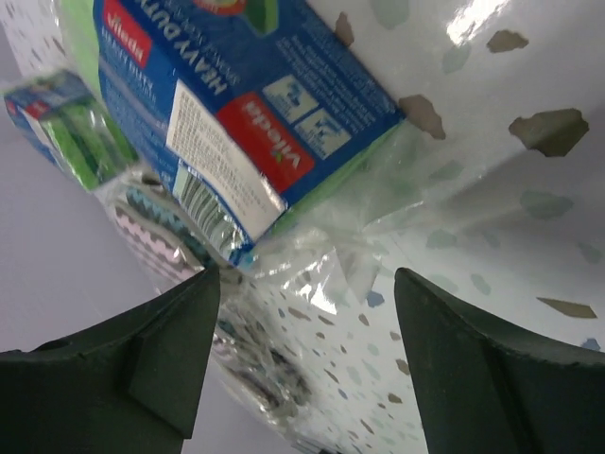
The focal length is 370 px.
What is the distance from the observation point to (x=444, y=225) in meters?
0.15

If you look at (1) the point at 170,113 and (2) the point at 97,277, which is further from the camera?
(2) the point at 97,277

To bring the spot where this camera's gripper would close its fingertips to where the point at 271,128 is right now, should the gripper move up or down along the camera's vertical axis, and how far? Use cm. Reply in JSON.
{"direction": "up", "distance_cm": 5.0}

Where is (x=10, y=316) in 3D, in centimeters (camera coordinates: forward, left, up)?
(61.7, 50.2, -14.0)

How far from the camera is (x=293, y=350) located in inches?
15.51

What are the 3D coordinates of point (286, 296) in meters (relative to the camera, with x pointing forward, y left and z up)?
(0.319, 0.020, -0.054)

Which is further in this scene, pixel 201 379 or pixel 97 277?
pixel 97 277

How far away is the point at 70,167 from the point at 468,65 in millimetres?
337

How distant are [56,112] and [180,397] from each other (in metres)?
0.30

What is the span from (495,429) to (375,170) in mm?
114

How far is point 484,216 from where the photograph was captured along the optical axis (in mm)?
139

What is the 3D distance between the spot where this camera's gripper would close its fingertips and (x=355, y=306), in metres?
0.11

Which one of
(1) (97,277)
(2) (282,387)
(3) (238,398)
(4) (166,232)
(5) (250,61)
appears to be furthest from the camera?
(1) (97,277)

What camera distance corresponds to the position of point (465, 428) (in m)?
0.08

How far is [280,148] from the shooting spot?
113 millimetres

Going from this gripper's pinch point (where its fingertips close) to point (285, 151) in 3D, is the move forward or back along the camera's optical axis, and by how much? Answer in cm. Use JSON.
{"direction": "back", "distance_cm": 3.6}

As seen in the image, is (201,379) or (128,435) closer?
(128,435)

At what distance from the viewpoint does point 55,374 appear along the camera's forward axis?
0.05m

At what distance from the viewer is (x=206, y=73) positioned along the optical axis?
11.1 centimetres

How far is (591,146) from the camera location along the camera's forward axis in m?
0.10

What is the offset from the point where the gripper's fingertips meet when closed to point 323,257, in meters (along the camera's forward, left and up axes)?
(0.089, -0.010, 0.002)

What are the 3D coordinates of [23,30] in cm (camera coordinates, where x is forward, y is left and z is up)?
(39.6, 30.8, 21.7)

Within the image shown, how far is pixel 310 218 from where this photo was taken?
0.22 metres

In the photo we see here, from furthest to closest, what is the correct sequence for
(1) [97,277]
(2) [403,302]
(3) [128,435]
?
(1) [97,277] → (2) [403,302] → (3) [128,435]

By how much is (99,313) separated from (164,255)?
1.591ft

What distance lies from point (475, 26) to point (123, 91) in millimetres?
118

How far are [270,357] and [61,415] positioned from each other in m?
0.37
